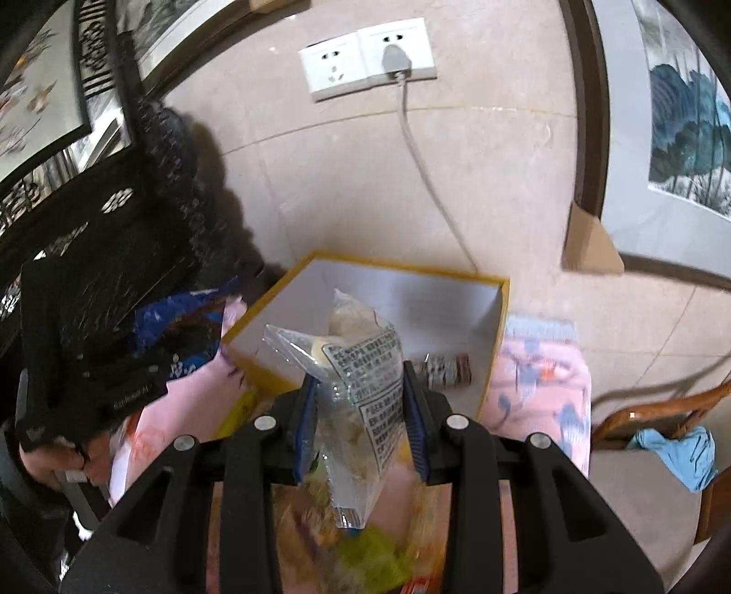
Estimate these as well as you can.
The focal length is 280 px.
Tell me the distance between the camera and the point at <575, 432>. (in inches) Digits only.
10.0

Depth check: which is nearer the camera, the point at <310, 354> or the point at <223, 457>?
point at <223, 457>

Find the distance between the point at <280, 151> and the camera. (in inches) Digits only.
15.6

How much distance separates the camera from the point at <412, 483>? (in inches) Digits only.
10.8

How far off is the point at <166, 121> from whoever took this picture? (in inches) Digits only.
12.4

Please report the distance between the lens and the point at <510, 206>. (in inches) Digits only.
12.9

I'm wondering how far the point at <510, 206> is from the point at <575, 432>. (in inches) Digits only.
12.4

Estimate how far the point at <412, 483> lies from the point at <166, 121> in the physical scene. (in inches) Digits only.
25.4

